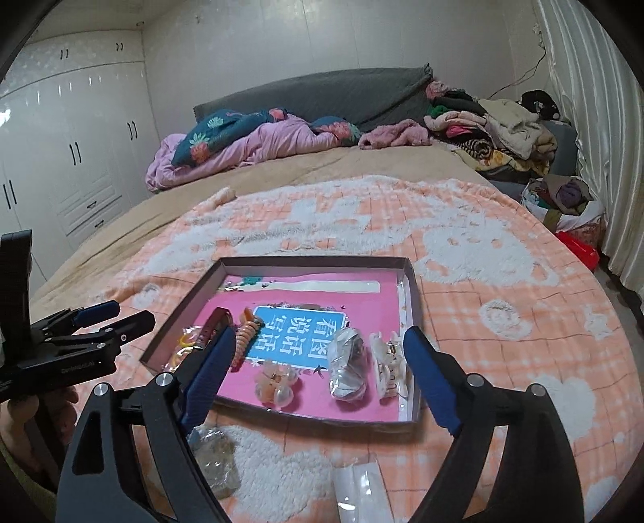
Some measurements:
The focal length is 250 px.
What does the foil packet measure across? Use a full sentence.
The foil packet has a width of 3.5 centimeters.
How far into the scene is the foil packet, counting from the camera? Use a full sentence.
In this image, the depth of the foil packet is roughly 21.0 centimeters.
